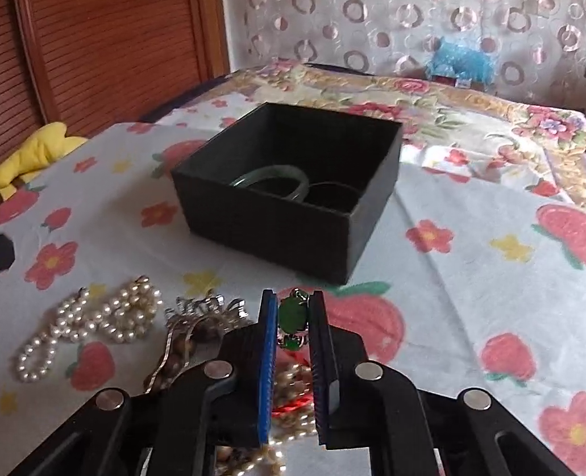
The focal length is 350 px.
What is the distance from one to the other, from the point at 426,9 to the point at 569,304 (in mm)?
1958

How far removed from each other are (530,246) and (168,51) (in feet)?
4.127

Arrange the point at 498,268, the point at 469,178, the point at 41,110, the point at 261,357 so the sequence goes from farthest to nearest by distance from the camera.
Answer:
the point at 41,110 → the point at 469,178 → the point at 498,268 → the point at 261,357

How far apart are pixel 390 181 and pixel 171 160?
0.752 feet

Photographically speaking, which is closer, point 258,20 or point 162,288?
point 162,288

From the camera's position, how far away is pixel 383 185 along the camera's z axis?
0.761 ft

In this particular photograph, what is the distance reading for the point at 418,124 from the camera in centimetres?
99.9

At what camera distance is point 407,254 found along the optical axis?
9.08 inches

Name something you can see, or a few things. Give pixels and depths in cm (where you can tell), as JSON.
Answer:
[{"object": "black open box", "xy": [271, 234], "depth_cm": 21.3}, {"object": "green bangle", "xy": [273, 175]}, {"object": "green pendant", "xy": [291, 317], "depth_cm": 11.9}, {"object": "wooden wardrobe", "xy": [10, 4]}]

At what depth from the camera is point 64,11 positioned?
2.122 ft

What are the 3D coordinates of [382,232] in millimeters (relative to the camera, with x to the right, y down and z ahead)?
(65, -4, 248)

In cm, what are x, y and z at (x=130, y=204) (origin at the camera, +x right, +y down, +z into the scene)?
(-14.9, -2.9, 29.6)

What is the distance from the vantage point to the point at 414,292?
206 millimetres

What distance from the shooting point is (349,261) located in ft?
0.653

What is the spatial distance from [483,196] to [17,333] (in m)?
0.389

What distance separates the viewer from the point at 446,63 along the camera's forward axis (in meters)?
1.631

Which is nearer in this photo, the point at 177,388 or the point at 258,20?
the point at 177,388

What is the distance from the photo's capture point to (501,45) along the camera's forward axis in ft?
4.807
